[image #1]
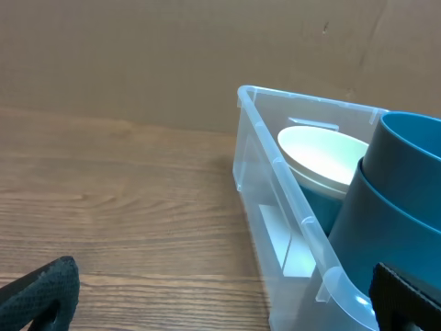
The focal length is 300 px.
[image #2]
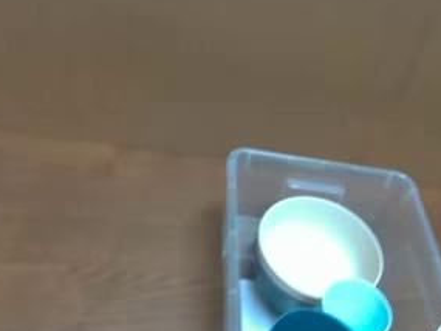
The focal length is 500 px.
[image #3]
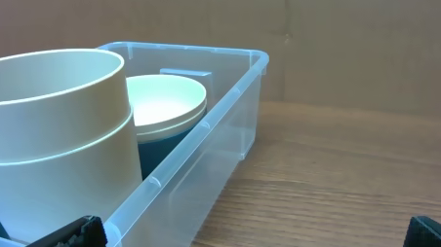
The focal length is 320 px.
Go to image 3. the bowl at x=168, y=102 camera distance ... 481 mm.
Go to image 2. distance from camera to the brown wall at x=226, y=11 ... 692 mm.
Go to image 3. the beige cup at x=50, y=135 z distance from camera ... 154 mm.
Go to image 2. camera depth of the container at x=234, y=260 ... 571 mm.
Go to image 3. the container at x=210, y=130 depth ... 268 mm.
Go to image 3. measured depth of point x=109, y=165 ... 179 mm.
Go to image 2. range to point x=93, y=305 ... 641 mm.
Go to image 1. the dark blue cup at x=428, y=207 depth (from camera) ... 139 mm.
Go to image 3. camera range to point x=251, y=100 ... 420 mm.
